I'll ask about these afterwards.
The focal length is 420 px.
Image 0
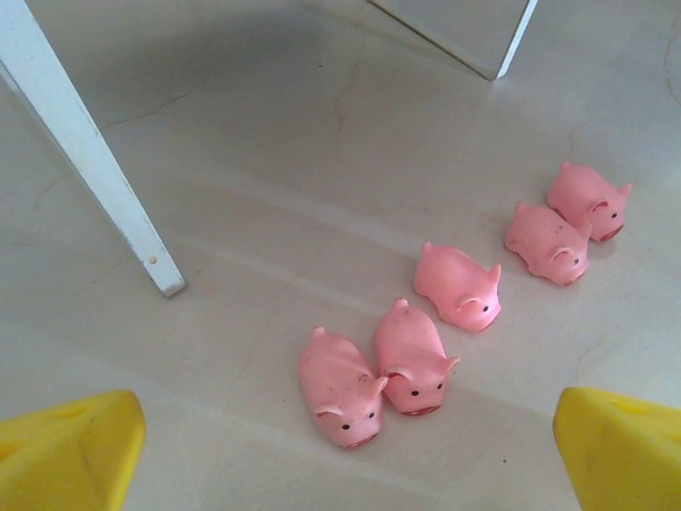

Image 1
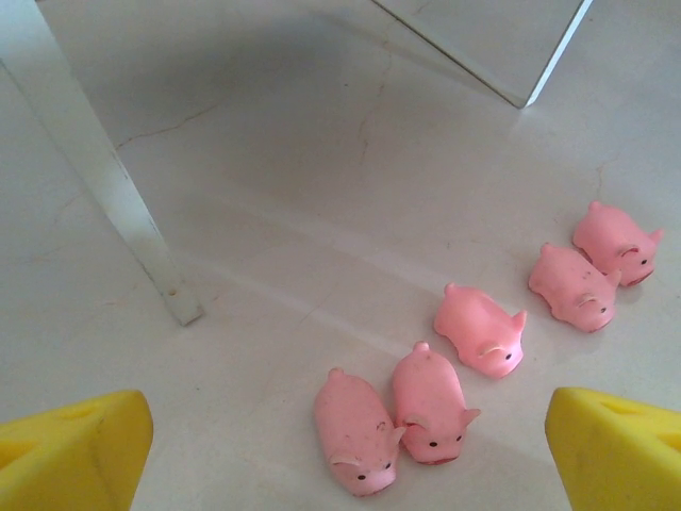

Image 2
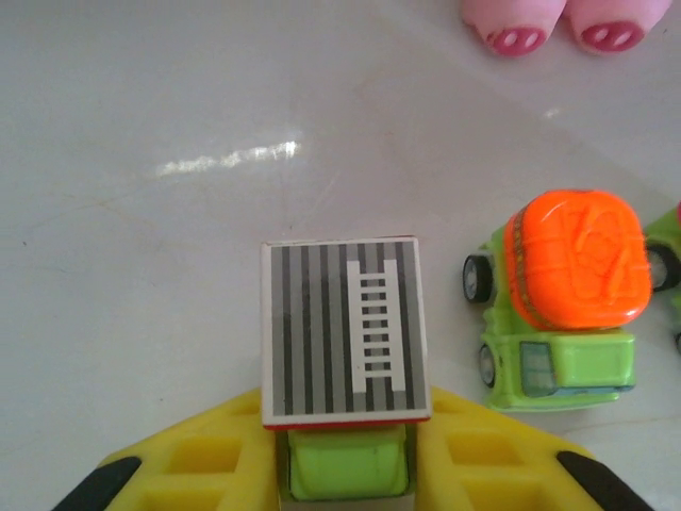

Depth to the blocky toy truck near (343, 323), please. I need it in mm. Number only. 68
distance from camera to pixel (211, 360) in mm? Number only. 110
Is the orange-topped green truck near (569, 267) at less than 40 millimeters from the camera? No
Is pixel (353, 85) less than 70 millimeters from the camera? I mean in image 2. No
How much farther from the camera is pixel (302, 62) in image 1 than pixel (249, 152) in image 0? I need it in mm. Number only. 58
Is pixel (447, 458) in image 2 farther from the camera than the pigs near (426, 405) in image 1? No
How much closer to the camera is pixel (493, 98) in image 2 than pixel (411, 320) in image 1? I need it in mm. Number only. 86
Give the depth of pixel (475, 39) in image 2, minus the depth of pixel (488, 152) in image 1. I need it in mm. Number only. -151
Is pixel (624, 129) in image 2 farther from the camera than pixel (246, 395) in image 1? No
